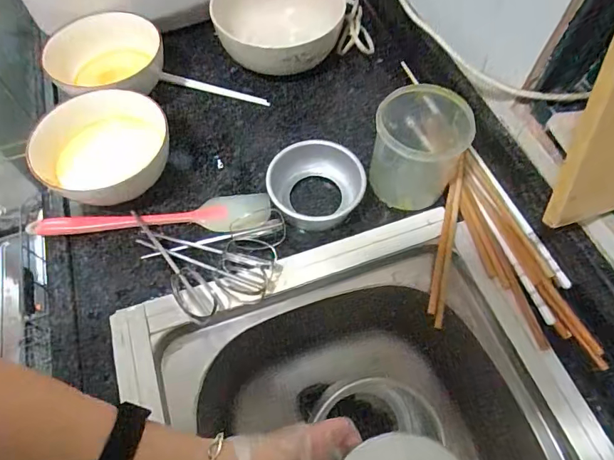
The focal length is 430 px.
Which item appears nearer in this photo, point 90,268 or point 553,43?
point 553,43

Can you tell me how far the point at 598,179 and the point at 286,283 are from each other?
30.4 cm

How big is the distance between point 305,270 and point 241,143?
0.215 metres

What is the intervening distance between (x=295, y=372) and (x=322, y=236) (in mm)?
200

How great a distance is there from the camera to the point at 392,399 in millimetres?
520

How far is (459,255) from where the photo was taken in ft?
1.608

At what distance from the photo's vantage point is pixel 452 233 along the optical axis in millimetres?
500

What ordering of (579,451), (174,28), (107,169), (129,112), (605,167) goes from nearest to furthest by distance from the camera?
(605,167)
(579,451)
(129,112)
(107,169)
(174,28)

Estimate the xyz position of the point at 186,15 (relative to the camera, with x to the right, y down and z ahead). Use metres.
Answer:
(-0.191, -0.339, 0.680)

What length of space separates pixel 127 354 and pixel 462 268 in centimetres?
37.1

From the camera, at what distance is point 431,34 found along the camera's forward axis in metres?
0.594

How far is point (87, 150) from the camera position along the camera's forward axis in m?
0.574

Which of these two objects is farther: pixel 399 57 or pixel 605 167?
pixel 399 57

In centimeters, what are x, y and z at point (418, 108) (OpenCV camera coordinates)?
(13.0, -14.2, 50.2)

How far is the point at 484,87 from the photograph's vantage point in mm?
496

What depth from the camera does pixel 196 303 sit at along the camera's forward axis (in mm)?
463

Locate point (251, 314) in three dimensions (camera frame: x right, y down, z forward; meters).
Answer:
(-0.061, 0.093, 0.472)

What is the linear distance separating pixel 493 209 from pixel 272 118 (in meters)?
0.315

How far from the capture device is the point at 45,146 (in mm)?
556

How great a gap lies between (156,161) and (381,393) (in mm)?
379

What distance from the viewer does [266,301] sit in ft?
1.554

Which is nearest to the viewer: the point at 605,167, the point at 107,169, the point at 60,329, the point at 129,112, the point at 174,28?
the point at 605,167
